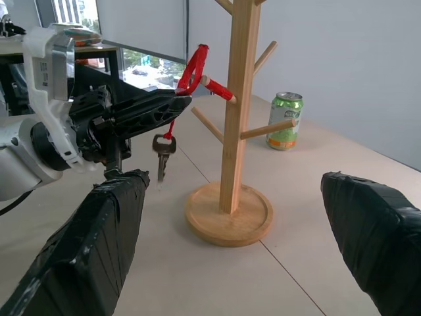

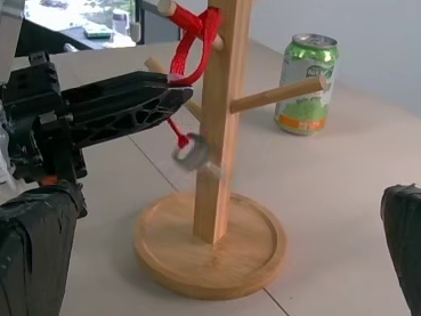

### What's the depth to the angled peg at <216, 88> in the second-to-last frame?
25.5 centimetres

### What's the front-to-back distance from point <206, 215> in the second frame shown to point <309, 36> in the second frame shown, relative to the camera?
22.1 centimetres

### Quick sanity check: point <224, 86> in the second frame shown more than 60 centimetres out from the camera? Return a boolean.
False

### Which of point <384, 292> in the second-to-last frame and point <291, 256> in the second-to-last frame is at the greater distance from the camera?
Point <291, 256> in the second-to-last frame

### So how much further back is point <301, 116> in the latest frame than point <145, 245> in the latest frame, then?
19.8 centimetres

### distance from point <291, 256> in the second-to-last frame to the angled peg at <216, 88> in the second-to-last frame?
21.9 centimetres

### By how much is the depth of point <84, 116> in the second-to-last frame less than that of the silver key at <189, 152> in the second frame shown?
9.1 centimetres

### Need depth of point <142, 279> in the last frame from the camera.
33.5 centimetres

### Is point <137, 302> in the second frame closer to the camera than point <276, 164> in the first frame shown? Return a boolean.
True

